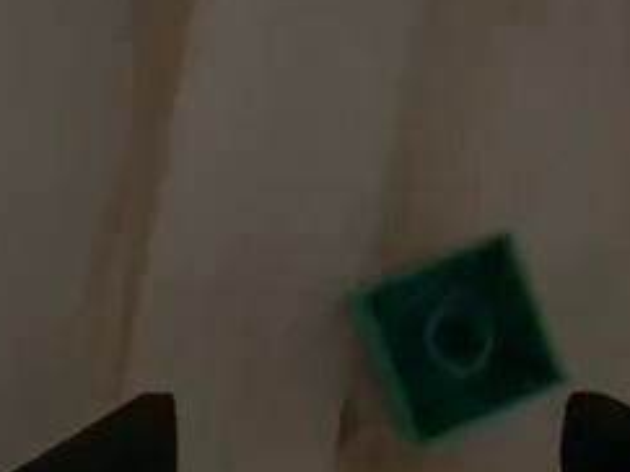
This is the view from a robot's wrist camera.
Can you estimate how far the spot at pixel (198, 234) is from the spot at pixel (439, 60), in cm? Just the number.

6.6

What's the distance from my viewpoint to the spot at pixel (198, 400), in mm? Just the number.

176

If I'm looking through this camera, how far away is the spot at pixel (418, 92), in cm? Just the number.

19.0

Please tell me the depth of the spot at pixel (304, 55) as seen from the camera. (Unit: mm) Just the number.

187

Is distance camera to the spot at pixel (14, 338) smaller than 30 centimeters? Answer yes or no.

Yes

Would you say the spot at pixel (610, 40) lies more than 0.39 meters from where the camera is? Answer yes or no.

No

